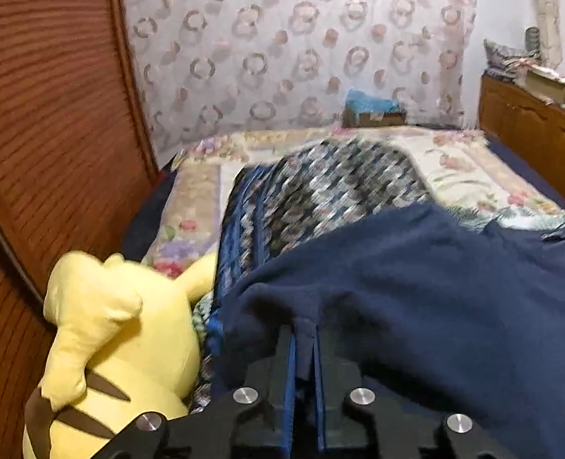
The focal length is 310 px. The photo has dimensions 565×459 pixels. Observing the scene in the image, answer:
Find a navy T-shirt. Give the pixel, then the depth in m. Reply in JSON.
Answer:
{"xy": [465, 302], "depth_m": 0.151}

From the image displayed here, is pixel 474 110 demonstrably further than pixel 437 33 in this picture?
Yes

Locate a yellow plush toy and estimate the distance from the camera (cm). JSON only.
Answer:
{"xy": [109, 323], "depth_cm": 30.9}

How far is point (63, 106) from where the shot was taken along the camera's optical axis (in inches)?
21.23

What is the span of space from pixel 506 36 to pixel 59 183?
2594mm

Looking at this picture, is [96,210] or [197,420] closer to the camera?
[197,420]

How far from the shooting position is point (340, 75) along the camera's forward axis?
1.749 m

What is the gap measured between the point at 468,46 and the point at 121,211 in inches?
86.90

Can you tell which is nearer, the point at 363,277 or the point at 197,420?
the point at 197,420

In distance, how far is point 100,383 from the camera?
28.6 centimetres

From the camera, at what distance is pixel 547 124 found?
120.8 cm

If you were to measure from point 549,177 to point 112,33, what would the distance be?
6.900ft

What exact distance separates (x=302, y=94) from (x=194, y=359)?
1.761 meters

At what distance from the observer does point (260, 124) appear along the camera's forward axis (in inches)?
74.77

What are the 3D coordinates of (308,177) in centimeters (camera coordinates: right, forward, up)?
(2.1, 25.8, 4.3)

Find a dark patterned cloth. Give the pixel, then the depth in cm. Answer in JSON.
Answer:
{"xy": [323, 191], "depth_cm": 24.4}

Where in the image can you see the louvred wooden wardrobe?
(33, 119)

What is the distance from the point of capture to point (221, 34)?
5.111ft

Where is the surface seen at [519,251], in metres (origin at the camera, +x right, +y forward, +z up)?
(0.241, 0.254, -0.017)

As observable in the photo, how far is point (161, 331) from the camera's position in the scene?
1.184 ft

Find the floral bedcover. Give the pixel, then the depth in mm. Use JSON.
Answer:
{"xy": [465, 166], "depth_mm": 977}

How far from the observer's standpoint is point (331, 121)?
1.906m
